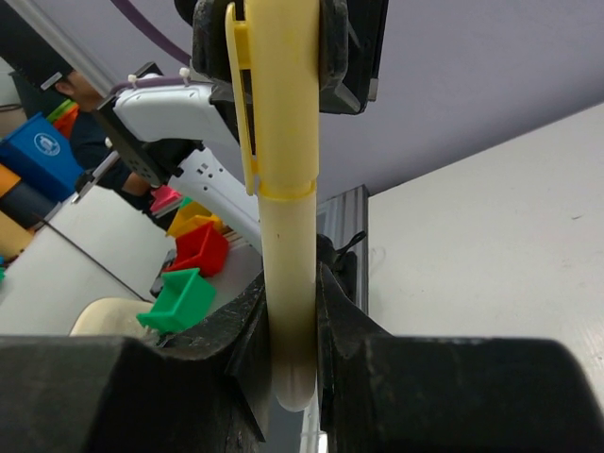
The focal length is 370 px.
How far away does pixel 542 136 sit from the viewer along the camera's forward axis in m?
0.63

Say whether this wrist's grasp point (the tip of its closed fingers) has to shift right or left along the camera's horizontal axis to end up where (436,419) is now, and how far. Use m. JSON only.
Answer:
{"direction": "right", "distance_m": 0.016}

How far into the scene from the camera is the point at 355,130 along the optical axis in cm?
73.6

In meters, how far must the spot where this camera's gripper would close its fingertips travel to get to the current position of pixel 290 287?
0.05

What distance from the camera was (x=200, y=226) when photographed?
3.139 feet

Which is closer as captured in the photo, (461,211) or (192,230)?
(461,211)

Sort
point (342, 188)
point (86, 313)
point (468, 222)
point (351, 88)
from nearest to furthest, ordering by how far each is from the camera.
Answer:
point (351, 88) < point (468, 222) < point (342, 188) < point (86, 313)

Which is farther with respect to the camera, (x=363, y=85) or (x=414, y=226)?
(x=414, y=226)

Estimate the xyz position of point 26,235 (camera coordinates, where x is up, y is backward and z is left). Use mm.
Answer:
(-62, -2128, 1639)

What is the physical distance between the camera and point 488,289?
494 millimetres

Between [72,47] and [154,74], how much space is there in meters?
0.35

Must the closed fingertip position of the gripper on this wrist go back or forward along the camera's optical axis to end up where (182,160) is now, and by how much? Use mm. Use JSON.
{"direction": "forward", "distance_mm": 326}

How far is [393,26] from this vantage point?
1.972 ft

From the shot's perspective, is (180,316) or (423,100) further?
(180,316)

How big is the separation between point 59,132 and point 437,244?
2.77 m

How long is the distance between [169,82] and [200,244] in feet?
2.12

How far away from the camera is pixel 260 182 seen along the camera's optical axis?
86mm

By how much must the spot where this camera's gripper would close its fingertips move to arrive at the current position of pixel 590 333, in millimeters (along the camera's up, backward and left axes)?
(-99, -244, -307)

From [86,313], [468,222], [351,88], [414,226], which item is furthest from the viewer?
[86,313]

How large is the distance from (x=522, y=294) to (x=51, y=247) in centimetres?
246.3

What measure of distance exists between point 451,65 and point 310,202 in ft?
2.13

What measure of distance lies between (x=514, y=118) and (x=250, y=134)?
735 mm

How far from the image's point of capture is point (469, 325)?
0.48 m

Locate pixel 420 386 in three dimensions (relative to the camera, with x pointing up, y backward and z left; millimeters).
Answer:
(-14, -31, -9)

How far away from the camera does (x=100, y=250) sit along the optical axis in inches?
93.78

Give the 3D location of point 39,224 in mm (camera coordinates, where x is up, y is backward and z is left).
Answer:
(3, -2216, 1632)

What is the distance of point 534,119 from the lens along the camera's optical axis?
67.5 cm
